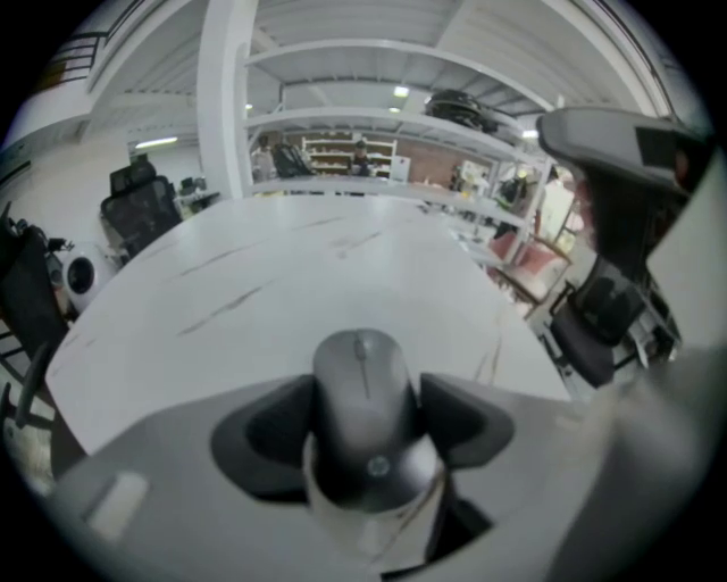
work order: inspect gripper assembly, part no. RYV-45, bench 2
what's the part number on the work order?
the part number is RYV-45.

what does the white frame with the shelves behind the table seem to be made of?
it looks like it's made of white painted metal.

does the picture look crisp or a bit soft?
a bit soft and blurry

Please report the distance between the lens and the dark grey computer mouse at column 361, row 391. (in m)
0.078

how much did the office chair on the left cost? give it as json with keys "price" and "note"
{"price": null, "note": "can't tell the price from a photo"}

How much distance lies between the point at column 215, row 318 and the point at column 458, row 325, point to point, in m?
0.231

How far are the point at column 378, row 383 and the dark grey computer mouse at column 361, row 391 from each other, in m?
0.010

